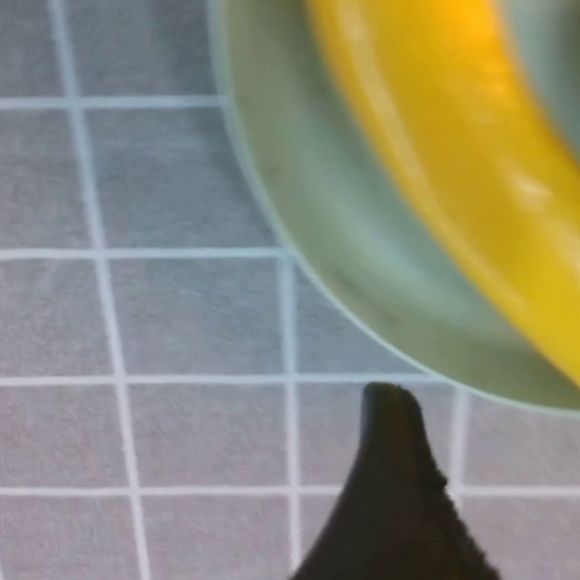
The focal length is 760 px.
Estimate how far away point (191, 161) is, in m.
0.188
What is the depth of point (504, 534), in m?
0.238
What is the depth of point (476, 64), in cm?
13.9
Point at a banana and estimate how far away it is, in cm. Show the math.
Location: (424, 72)
Opposite edges: (444, 249), (576, 162)
Apparent size = √((576 − 444)² + (249 − 162)²) = 158 px
True size ≈ 3.0 cm
Depth = focal length × true size ÷ apparent size = 760 × 3.0 ÷ 158 = 14.4 cm
